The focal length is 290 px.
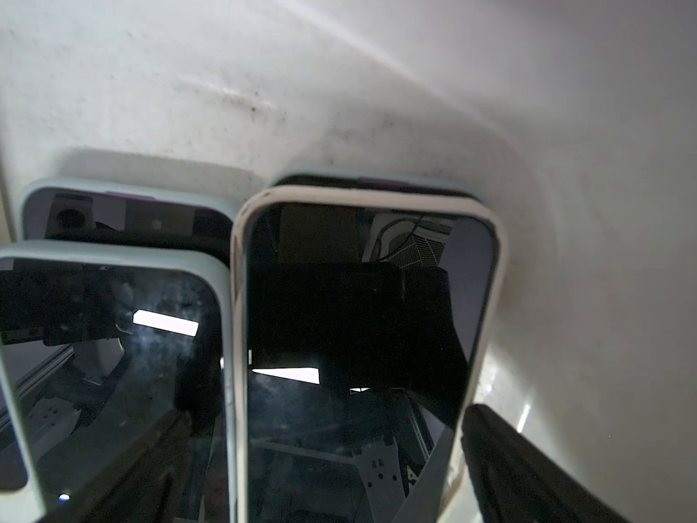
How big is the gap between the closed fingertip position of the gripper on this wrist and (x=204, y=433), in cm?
4.1

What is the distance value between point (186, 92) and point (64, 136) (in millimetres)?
43

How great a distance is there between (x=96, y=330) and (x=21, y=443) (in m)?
0.057

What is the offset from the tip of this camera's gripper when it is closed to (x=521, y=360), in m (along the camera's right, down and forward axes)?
(0.075, -0.014, 0.026)

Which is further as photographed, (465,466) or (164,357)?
(465,466)

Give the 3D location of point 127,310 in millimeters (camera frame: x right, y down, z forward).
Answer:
(-68, 14, 85)

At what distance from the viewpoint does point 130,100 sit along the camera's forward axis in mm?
82

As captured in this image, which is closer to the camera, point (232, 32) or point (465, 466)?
point (232, 32)

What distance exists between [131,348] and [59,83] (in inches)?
3.09

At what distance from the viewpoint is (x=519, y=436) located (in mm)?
76

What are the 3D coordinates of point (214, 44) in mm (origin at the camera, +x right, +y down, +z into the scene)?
(-38, -56, 78)

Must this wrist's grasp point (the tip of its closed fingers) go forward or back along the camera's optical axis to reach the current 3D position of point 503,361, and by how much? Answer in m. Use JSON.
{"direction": "forward", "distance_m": 0.026}

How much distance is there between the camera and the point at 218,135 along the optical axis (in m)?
0.088

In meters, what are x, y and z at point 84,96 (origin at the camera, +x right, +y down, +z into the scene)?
(-0.080, -0.047, 0.081)

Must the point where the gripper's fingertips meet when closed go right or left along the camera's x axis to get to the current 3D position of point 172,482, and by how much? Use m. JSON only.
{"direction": "left", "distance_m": 0.046}

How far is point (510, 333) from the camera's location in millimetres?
118

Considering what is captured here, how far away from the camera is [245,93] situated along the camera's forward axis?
0.277 ft

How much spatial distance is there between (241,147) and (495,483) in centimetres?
11.2

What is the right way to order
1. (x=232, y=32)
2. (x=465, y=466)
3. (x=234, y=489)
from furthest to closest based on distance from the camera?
(x=465, y=466) > (x=234, y=489) > (x=232, y=32)

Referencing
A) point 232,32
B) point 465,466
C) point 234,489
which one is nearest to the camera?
point 232,32

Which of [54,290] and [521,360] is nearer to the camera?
[54,290]

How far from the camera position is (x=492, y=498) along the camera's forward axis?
0.080 metres

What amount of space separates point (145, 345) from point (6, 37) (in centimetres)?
9.3

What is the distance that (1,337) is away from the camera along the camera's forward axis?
8.6 centimetres

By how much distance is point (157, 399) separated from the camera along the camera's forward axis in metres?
0.093

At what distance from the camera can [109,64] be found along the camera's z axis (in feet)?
0.259

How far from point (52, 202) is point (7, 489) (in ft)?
0.413
